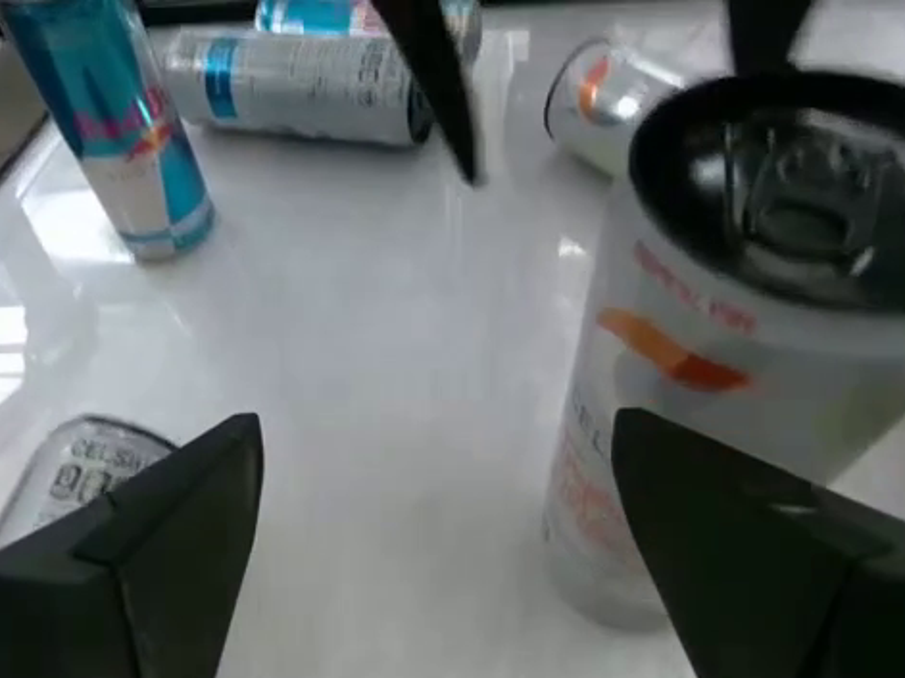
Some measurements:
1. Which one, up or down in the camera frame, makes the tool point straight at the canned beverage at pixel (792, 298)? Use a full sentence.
From the wrist cam's viewpoint, getting the tool on the canned beverage at pixel (792, 298) means going up.
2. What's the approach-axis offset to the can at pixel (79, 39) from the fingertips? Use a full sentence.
Projected onto the approach axis, the distance from the fingertips to the can at pixel (79, 39) comes to 170mm.
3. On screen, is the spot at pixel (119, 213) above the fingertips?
Yes.
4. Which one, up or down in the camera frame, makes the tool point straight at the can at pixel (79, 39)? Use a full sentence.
The gripper, to aim squarely at the can at pixel (79, 39), must move in the image up.
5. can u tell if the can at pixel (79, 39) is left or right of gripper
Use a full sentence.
To center on the can at pixel (79, 39), the arm must translate left.
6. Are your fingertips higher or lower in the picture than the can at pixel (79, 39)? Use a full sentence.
The fingertips are lower in the picture.
